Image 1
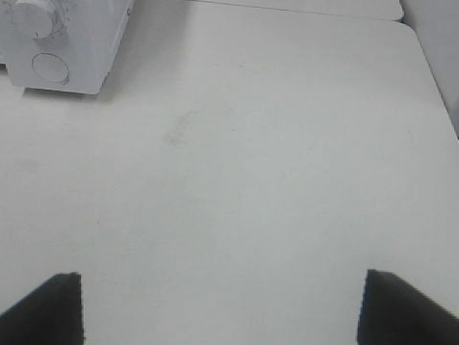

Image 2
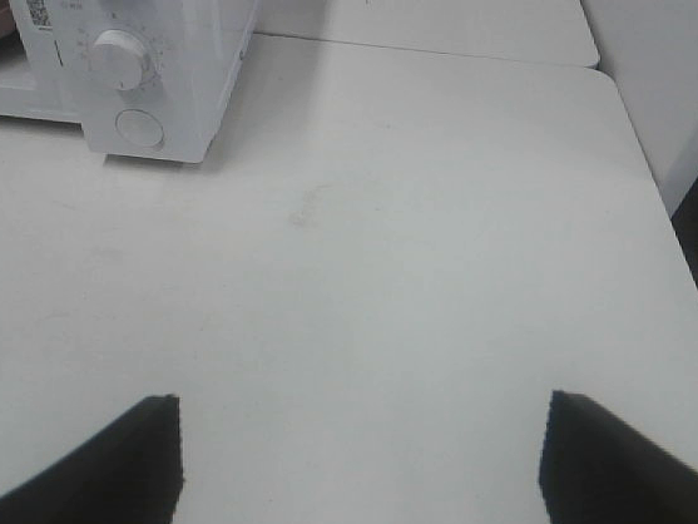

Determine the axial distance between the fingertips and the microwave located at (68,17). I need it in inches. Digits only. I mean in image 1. 14.1
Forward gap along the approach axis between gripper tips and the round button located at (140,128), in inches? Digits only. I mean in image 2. 15.2
